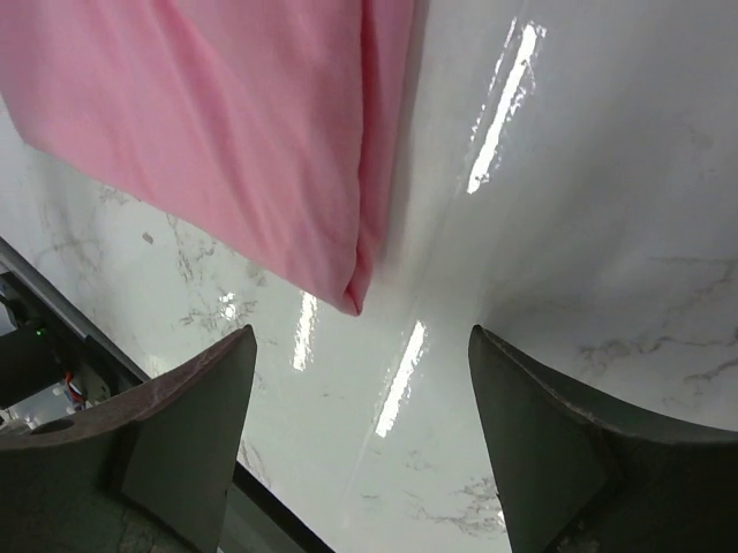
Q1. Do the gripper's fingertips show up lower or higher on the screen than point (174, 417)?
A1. higher

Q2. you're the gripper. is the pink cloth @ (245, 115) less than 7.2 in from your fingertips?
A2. yes

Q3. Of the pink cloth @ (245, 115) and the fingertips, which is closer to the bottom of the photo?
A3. the fingertips

